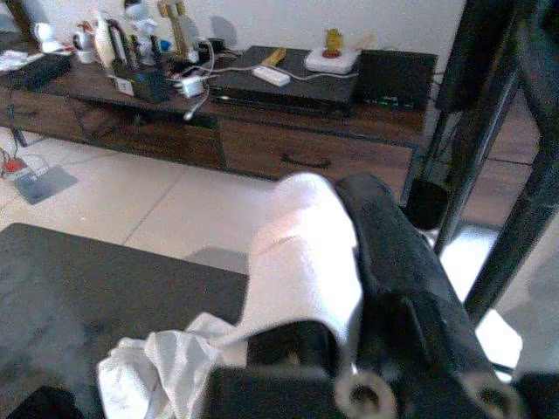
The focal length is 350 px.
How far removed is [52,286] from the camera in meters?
0.593

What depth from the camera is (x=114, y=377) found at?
42.9 cm

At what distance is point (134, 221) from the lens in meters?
1.107

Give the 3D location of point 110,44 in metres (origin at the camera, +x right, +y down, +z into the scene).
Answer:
(-0.520, -0.488, 1.054)

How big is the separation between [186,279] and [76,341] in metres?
0.179

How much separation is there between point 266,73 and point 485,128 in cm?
62.5

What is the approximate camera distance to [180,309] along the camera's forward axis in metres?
0.547

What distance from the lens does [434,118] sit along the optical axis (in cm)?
94.8

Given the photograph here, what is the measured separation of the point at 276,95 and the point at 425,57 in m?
0.377

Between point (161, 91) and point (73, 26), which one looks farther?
point (73, 26)

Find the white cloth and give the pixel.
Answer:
(306, 254)

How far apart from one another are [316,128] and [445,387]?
2.831ft

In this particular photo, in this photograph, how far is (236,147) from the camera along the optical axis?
101.5 centimetres

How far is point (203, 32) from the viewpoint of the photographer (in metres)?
1.225

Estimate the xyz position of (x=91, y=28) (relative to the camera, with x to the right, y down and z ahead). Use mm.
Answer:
(-691, -640, 1260)

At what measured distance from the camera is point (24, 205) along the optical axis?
1.181 m

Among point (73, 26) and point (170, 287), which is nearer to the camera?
point (170, 287)

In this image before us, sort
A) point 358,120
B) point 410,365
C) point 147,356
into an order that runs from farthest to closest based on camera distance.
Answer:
1. point 358,120
2. point 147,356
3. point 410,365
